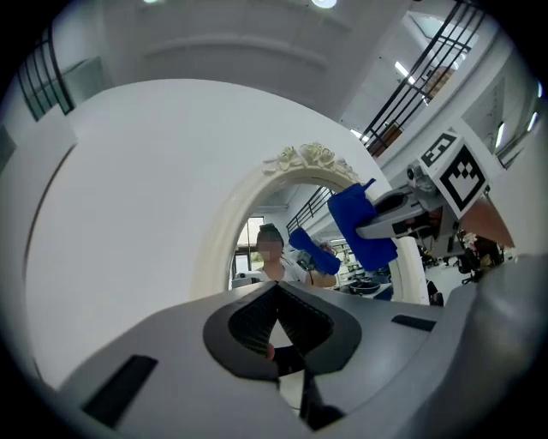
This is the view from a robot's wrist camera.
Q: distance from camera to the point at <188, 227>? Use millimetres. Number only.
A: 177
Q: distance from camera to the point at <211, 209>? Use millimetres. Number only.
A: 198
Q: distance from camera to the point at <253, 200>? Use millimetres. Number only.
A: 224
Q: distance from camera to the point at <201, 273>? Use millimetres. Number only.
A: 154
Q: distance from camera to the point at <214, 267>? Use millimetres. Number only.
A: 162
